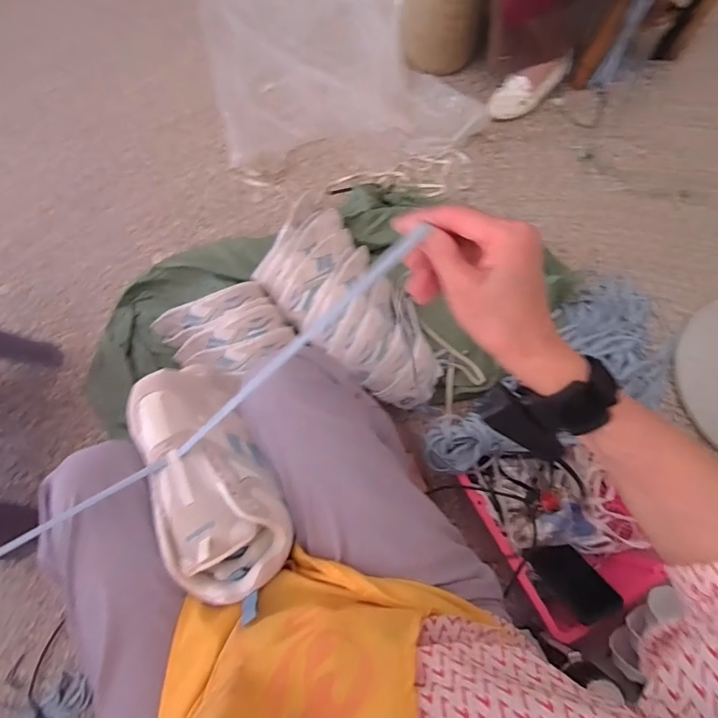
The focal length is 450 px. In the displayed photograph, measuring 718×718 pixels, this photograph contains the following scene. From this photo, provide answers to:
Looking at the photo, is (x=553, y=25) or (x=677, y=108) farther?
(x=677, y=108)

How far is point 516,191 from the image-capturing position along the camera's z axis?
3.686ft

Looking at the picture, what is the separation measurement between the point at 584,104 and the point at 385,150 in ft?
1.828

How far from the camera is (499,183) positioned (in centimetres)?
112.4

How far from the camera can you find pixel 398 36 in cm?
118.4

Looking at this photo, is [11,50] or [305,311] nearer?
[305,311]

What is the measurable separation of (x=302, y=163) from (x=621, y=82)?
860 mm

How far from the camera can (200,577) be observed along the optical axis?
429 millimetres

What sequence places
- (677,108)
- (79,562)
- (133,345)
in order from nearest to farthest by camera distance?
(79,562) → (133,345) → (677,108)

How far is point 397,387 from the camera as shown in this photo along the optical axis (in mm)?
818

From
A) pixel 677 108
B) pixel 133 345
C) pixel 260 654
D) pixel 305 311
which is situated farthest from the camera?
pixel 677 108

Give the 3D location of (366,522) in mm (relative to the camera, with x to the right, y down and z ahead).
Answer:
(7, 158, 436)

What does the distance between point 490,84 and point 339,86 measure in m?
0.407

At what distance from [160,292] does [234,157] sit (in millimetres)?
378

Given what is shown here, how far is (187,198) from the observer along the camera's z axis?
43.34 inches

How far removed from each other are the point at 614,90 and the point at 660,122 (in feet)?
0.480

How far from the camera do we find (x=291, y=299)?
34.57 inches

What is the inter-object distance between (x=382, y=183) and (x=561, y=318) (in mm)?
526

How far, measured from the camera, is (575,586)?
78.2 centimetres

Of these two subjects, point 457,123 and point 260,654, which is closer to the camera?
point 260,654

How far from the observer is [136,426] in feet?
1.539

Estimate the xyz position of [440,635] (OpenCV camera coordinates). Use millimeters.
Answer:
(62, 207, 340)

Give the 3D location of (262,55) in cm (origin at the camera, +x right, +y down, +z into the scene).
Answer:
(-25.1, -79.1, 118.0)
